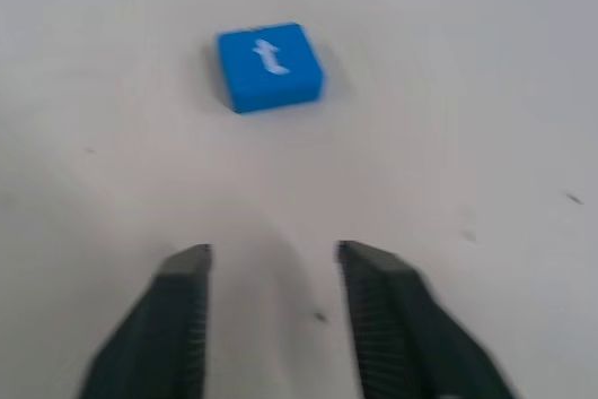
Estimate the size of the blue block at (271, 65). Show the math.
Physical size ≈ 3.0 cm
Edge pixels: (225, 74), (316, 58)
Size in the image = √((316 − 225)² + (74 − 58)²) = 92 px
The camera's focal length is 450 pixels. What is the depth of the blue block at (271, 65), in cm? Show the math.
Depth = focal length × physical size ÷ size in the image = 450 × 3.0 ÷ 92 = 14.7 cm
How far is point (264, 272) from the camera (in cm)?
11.2
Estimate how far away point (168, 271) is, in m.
0.080
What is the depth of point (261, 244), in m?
0.118
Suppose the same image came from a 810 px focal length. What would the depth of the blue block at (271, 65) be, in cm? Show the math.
Depth = focal length × physical size ÷ size in the image = 810 × 3.0 ÷ 92 = 26.4 cm
